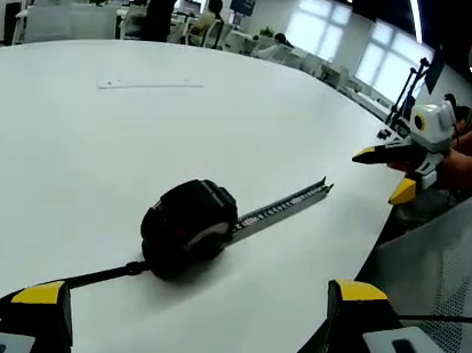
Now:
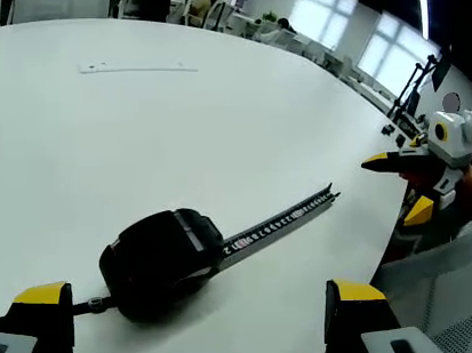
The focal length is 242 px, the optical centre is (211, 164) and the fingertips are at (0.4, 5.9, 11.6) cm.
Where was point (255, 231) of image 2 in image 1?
[260, 212]
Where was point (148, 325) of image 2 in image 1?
[176, 284]
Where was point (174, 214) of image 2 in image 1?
[201, 182]
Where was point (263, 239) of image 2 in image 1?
[267, 218]
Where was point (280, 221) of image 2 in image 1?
[281, 205]
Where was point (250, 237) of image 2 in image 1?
[257, 216]
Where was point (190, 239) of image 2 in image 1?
[214, 198]
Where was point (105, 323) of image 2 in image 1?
[140, 284]
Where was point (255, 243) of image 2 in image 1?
[261, 222]
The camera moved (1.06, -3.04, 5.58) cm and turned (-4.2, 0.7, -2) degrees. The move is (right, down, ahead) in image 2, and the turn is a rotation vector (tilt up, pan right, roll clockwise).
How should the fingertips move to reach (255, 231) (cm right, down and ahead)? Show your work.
Match in image 1: (260, 212)
Lens distortion: small
With the camera's turn undone = (260, 212) rotated by (4.2, -0.7, 2) degrees = (255, 195)
Disparity in y = 195 - 231 = -36 px
Pixels from centre = 195 - 164 = 31 px
Depth = (focal length * move down - pixels from centre * move ahead) / disparity = (242 * (-3.04) - 31 * 5.58) / (-36) = (-735.68 - 172.98) / (-36) = -908.66 / (-36) = 25.2 cm
Right of the camera ≈ 4.8 cm
Down from the camera ≈ 7.3 cm
From the fingertips = (right, down, depth) - fingertips = (4.8, 7.3, 25.2) - (0.4, 5.9, 11.6) = (4.4, 1.4, 13.6) cm
Between the fingers? no
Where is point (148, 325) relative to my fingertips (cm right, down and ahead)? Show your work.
Match in image 1: (176, 284)
Lens distortion: too large to triangulate
Depth ≈ 15.2 cm
Right of the camera ≈ -4.9 cm
Down from the camera ≈ 12.4 cm
From the fingertips = (right, down, depth) - fingertips = (-4.9, 12.4, 15.2) - (0.4, 5.9, 11.6) = (-5.3, 6.5, 3.6) cm
Between the fingers? no
